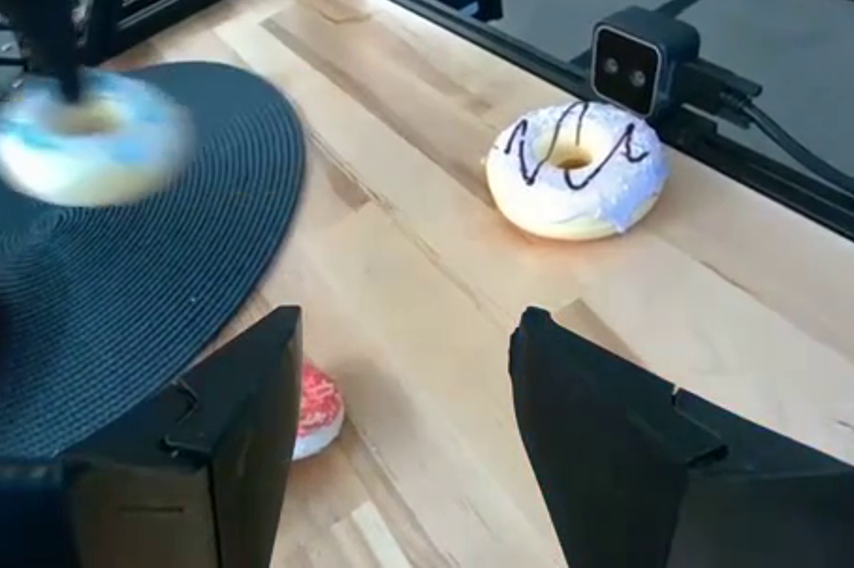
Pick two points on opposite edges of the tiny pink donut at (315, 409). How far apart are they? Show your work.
Real size ≈ 3.5 cm
Edge pixels: (316, 454), (325, 372)
Size in the image = √((325 − 316)² + (454 − 372)²) = 82 px
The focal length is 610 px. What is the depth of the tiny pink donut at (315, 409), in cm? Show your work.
Depth = focal length × real size / size in the image = 610 × 3.5 / 82 = 26.0 cm
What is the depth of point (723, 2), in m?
1.685
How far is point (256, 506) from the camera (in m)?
0.075
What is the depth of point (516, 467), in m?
0.233
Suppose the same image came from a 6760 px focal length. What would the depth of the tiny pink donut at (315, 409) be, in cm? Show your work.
Depth = focal length × real size / size in the image = 6760 × 3.5 / 82 = 288.5 cm
